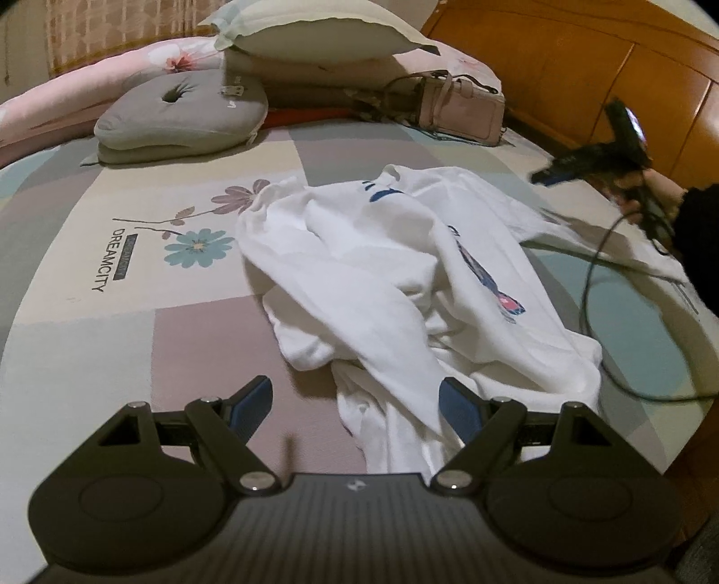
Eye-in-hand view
Operator: What's the depth of the bed at pixel 90,337 in this frame? Reply in plain English.
Robot: From the lens, the bed at pixel 90,337 is about 210 millimeters away.
Operator: Checking: how far is the spot at 397,128 from my camera right now? Reply in plain English.
Robot: Looking through the camera, the spot at 397,128 is about 645 millimeters away.
Operator: What's the camera depth reading for the spot at 147,309? Reply in plain English.
Robot: The distance from the camera to the spot at 147,309 comes out to 243 millimeters.
Operator: Find the distance between the crumpled white shirt at pixel 404,279 and the spot at 459,473. Reply in plain English.
Robot: The vector from the crumpled white shirt at pixel 404,279 to the spot at 459,473 has a length of 158 millimeters.
Operator: The spot at 122,294 vs the crumpled white shirt at pixel 404,279: is the first one nearer the camera? (yes/no)
Robot: No.
Operator: What's the z-distance of the spot at 519,144 from the camera? Reply in plain English.
Robot: The z-distance from the camera to the spot at 519,144 is 753 millimeters.
